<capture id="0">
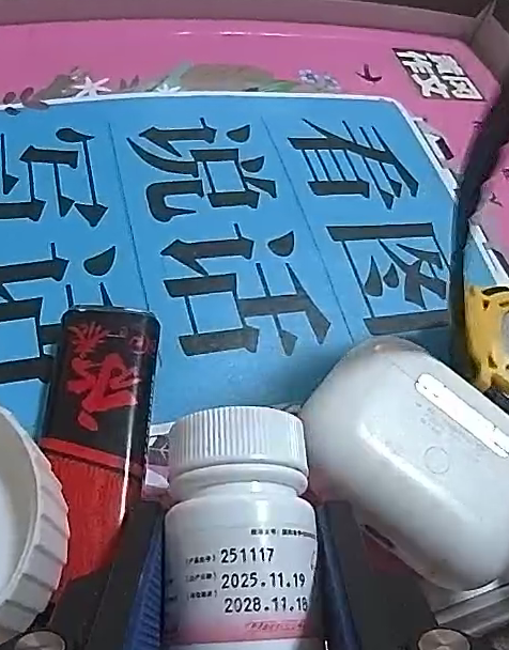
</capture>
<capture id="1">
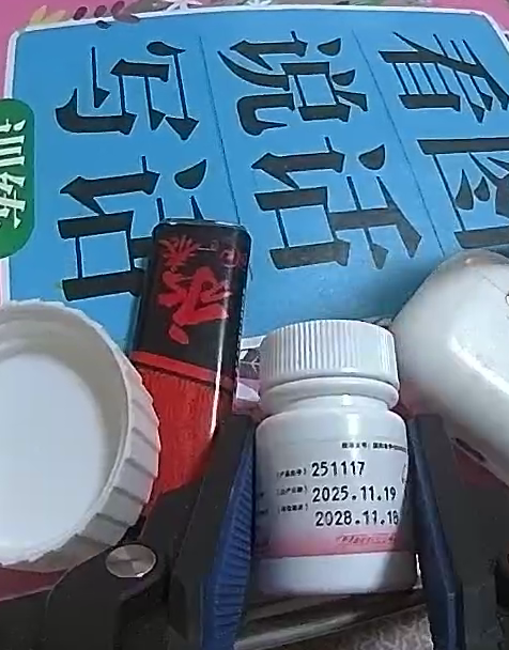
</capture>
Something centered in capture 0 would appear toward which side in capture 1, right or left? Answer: right
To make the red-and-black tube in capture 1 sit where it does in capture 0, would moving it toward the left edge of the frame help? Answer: yes
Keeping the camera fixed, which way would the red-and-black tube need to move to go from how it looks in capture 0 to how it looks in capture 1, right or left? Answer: right
